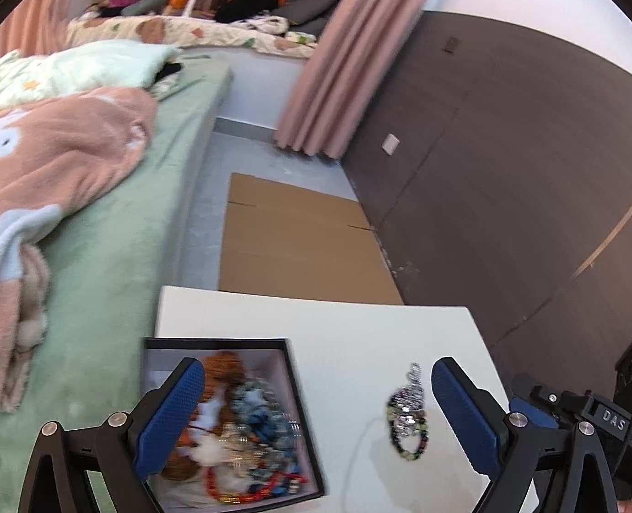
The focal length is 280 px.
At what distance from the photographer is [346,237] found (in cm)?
122.2

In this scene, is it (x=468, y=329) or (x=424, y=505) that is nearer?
(x=424, y=505)

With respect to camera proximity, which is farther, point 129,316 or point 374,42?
point 374,42

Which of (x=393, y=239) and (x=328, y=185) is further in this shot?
(x=328, y=185)

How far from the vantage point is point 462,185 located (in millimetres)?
869

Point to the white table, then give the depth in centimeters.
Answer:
(360, 327), 31.2 centimeters

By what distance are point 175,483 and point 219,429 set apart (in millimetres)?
55

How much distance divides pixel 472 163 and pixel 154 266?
968 mm

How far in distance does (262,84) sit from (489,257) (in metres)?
1.41

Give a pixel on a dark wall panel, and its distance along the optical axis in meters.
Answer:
[521, 167], 0.651 meters

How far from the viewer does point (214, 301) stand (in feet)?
0.85

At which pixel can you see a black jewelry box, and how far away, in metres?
(299, 418), 0.161 metres

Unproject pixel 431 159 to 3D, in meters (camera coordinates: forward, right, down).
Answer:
(1.021, 0.459, -0.396)

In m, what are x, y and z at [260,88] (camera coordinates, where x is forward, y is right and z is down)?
(1.366, -0.308, -0.953)

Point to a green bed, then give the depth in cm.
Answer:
(99,253), 23.6 cm

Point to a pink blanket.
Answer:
[17,180]

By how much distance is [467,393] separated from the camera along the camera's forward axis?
0.249 feet

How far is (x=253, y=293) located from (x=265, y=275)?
0.09 metres

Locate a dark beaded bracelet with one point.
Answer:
(406, 411)

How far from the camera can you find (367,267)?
113.6 cm

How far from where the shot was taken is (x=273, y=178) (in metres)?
1.35

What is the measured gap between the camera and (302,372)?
0.802 feet

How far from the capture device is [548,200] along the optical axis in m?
0.56
